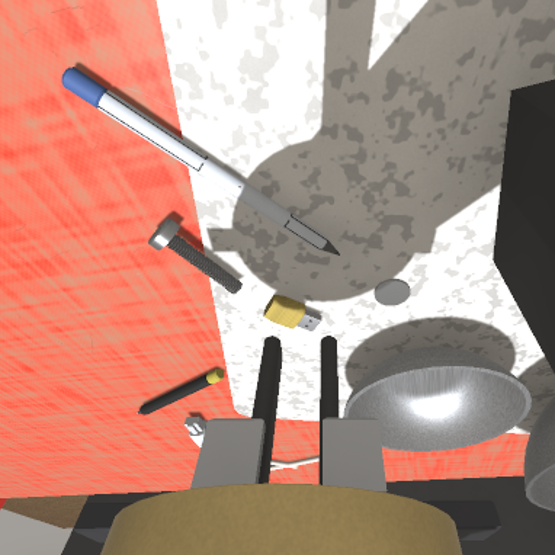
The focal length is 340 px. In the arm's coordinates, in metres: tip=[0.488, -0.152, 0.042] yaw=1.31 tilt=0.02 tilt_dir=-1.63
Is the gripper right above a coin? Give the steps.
Coin: at (393, 292)
Going straight down, the gripper lands at: (309, 253)
Error right in the image ≈ 0.045 m
Error up in the image ≈ -0.025 m
Image right, in the arm's axes = (cos(yaw), sin(yaw)) = (cos(1.31), sin(1.31)) = (0.258, 0.966)
Image up, in the arm's axes = (-sin(yaw), cos(yaw)) = (-0.966, 0.258)
Move = error right × image right + error up × image up = 0.045 × (0.258, 0.966) + (-0.025) × (-0.966, 0.258) = (0.036, 0.037) m
Target = tip + move = (0.488, -0.152) + (0.036, 0.037) = (0.524, -0.115) m
Distance to move = √(0.036² + 0.037²) = 0.052 m
Lined up (within 0.02 m)? 0.052 ≥ 0.02, so no
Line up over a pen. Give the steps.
Pen: at (191, 156)
Going straight down, the gripper lands at: (309, 253)
Error right in the image ≈ -0.044 m
Error up in the image ≈ 0.053 m
Image right, in the arm's axes = (cos(yaw), sin(yaw)) = (cos(1.31), sin(1.31)) = (0.258, 0.966)
Image up, in the arm's axes = (-sin(yaw), cos(yaw)) = (-0.966, 0.258)
Move = error right × image right + error up × image up = -0.044 × (0.258, 0.966) + 0.053 × (-0.966, 0.258) = (-0.063, -0.029) m
Target = tip + move = (0.488, -0.152) + (-0.063, -0.029) = (0.425, -0.181) m
Distance to move = √((-0.063)² + (-0.029)²) = 0.069 m
Lined up already (within 0.02 m)? 0.069 ≥ 0.02, so no
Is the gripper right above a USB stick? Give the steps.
USB stick: at (291, 313)
Going straight down, the gripper lands at: (309, 253)
Error right in the image ≈ -0.011 m
Error up in the image ≈ -0.035 m
Image right, in the arm's axes = (cos(yaw), sin(yaw)) = (cos(1.31), sin(1.31)) = (0.258, 0.966)
Image up, in the arm's axes = (-sin(yaw), cos(yaw)) = (-0.966, 0.258)
Move = error right × image right + error up × image up = -0.011 × (0.258, 0.966) + (-0.035) × (-0.966, 0.258) = (0.031, -0.020) m
Target = tip + move = (0.488, -0.152) + (0.031, -0.020) = (0.519, -0.172) m
Distance to move = √(0.031² + (-0.020)²) = 0.037 m
Lined up (within 0.02 m)? 0.037 ≥ 0.02, so no
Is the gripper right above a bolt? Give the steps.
Bolt: at (192, 254)
Going straight down, the gripper lands at: (309, 253)
Error right in the image ≈ -0.055 m
Error up in the image ≈ 0.006 m
Image right, in the arm's axes = (cos(yaw), sin(yaw)) = (cos(1.31), sin(1.31)) = (0.258, 0.966)
Image up, in the arm's axes = (-sin(yaw), cos(yaw)) = (-0.966, 0.258)
Move = error right × image right + error up × image up = -0.055 × (0.258, 0.966) + 0.006 × (-0.966, 0.258) = (-0.020, -0.052) m
Target = tip + move = (0.488, -0.152) + (-0.020, -0.052) = (0.468, -0.204) m
Distance to move = √((-0.020)² + (-0.052)²) = 0.056 m
Lined up (within 0.02 m)? 0.056 ≥ 0.02, so no
